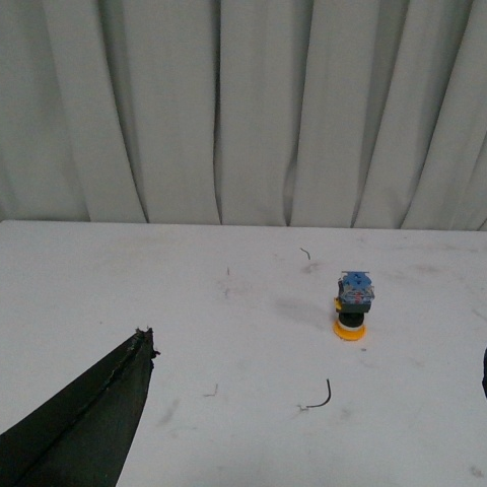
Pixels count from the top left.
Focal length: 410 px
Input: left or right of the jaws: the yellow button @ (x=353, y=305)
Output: Horizontally, the yellow button @ (x=353, y=305) is offset from the gripper to the right.
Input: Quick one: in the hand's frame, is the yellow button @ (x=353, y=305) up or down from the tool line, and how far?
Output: The TCP, moving up or down in gripper coordinates to center on the yellow button @ (x=353, y=305), needs to go 20.8 cm down.
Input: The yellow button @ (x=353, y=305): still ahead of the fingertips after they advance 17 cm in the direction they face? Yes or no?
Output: Yes.
